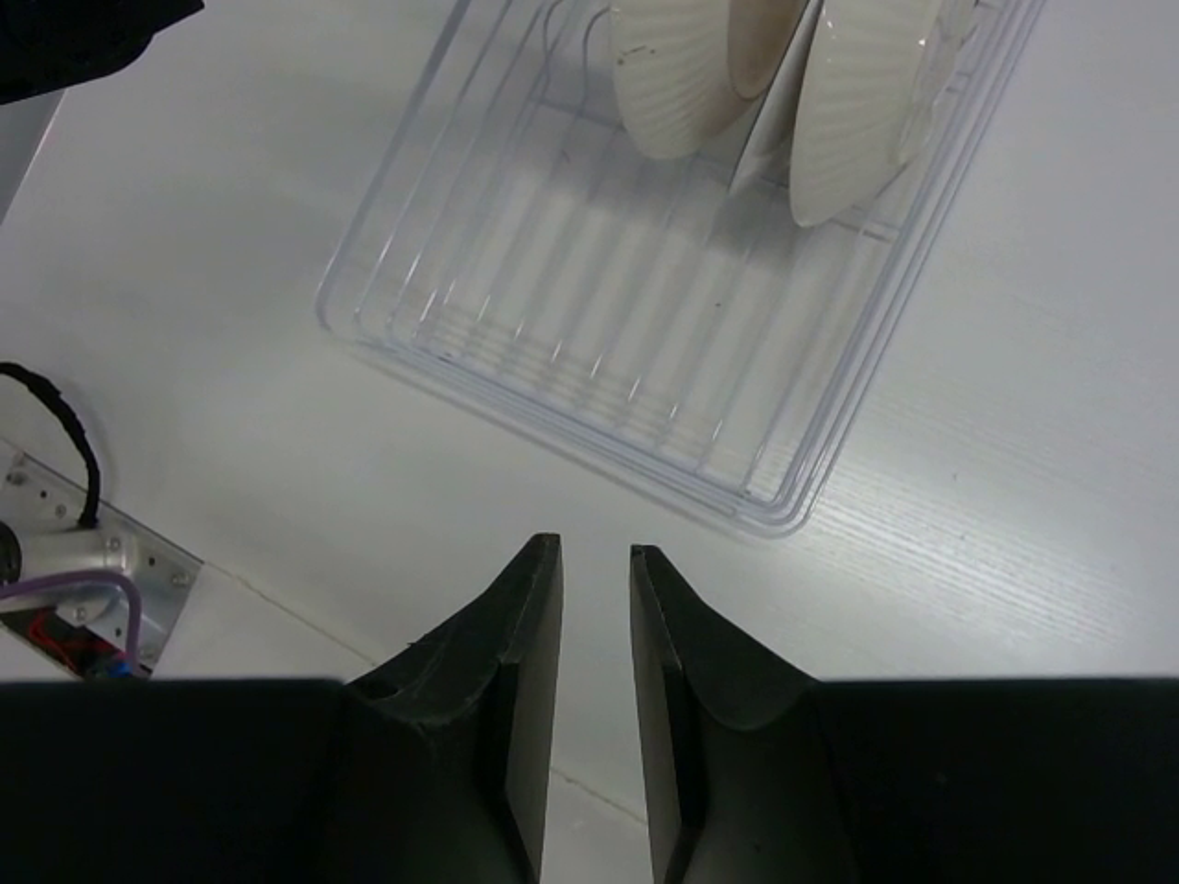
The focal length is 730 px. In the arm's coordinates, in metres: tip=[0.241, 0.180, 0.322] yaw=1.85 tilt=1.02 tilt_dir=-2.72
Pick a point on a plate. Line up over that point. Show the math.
Plate: pixel (881, 59)
Going straight down, the gripper lands at: (710, 560)
Gap right in the picture ~ 0.092 m
Gap up in the picture ~ 0.209 m
Picture right, in the arm's axes = (cos(yaw), sin(yaw)) = (cos(1.85), sin(1.85)) = (-0.276, 0.961)
Picture up, in the arm's axes = (-sin(yaw), cos(yaw)) = (-0.961, -0.276)
Move = gap right * picture right + gap up * picture up = 0.092 * (-0.276, 0.961) + 0.209 * (-0.961, -0.276) = (-0.226, 0.031) m
New position = tip + move = (0.241, 0.180) + (-0.226, 0.031) = (0.015, 0.211) m
Length of the move = sqrt((-0.226)**2 + 0.031**2) = 0.228 m
Already lined up (within 0.02 m)? 0.228 >= 0.02, so no
